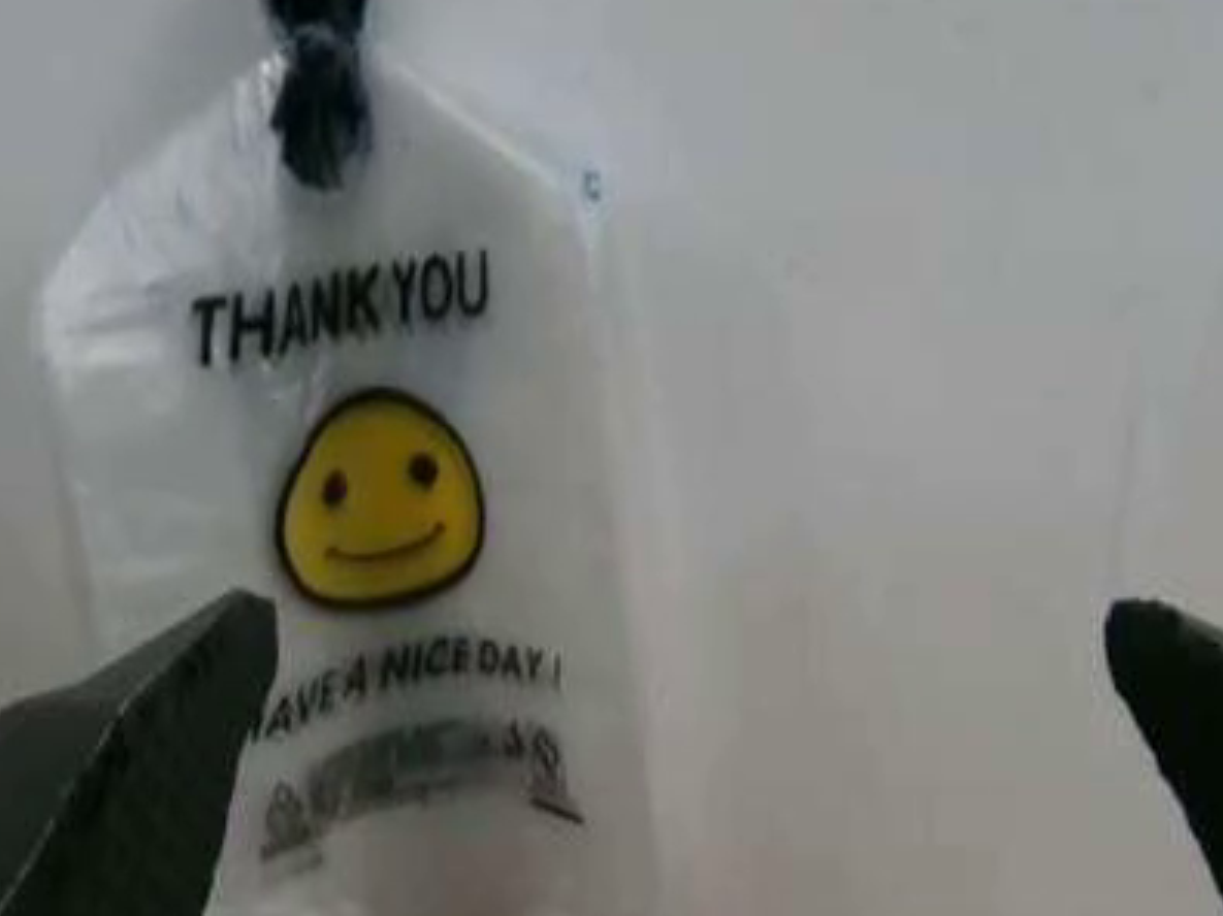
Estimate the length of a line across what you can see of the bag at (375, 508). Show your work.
True size ≈ 26.1 cm
Opposite edges: (83, 553), (607, 474)
Apparent size = √((607 − 83)² + (553 − 474)²) = 530 px
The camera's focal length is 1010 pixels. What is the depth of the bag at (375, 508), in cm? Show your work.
Depth = focal length × true size ÷ apparent size = 1010 × 26.1 ÷ 530 = 49.7 cm
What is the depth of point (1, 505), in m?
0.58
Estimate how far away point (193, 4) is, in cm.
50.8
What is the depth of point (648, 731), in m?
0.57
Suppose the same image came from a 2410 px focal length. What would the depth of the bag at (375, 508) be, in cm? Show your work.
Depth = focal length × true size ÷ apparent size = 2410 × 26.1 ÷ 530 = 118.7 cm
